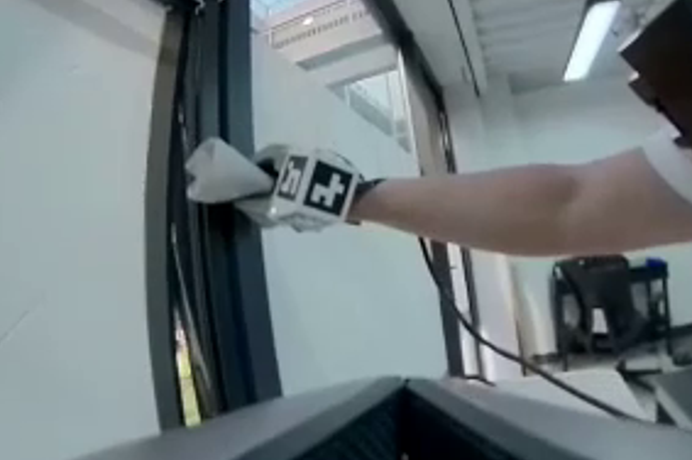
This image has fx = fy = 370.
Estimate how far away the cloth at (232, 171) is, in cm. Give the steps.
Actual size ≈ 8.7 cm
Opposite edges: (187, 171), (262, 171)
Size in pixels = 262 - 187 = 75 px
Distance from the camera = focal length · actual size / size in pixels = 370 · 8.7 / 75 = 42.9 cm
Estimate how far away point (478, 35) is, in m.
2.085
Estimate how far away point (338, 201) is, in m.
0.411
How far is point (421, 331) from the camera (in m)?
1.190
